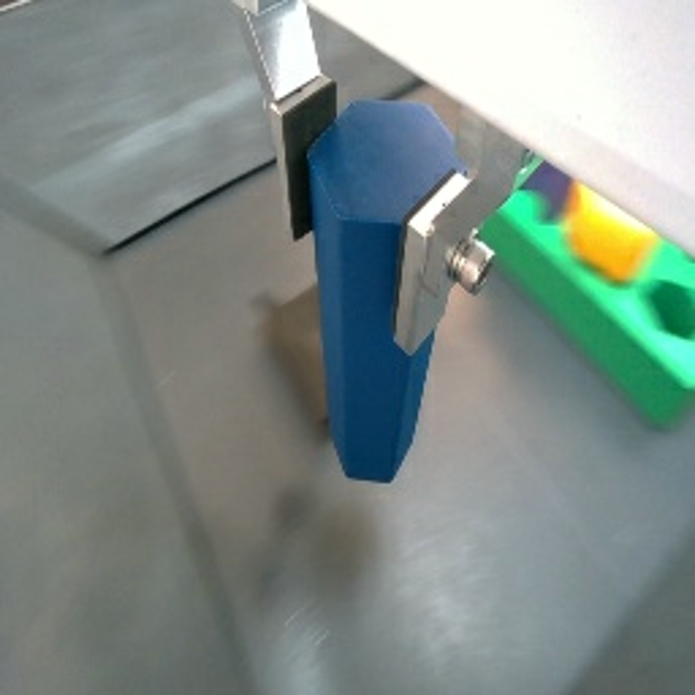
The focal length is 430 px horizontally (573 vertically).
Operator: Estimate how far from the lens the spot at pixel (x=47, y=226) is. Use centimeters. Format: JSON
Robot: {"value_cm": 44.9}
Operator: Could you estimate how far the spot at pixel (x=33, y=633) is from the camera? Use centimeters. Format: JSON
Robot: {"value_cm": 22.8}
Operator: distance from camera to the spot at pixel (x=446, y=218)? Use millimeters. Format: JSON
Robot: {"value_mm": 103}
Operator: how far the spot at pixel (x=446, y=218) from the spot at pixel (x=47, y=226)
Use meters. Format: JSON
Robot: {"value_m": 0.489}
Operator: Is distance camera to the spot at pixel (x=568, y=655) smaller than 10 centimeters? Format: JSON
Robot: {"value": false}
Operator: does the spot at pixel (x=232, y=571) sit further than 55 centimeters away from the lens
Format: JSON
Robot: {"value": false}
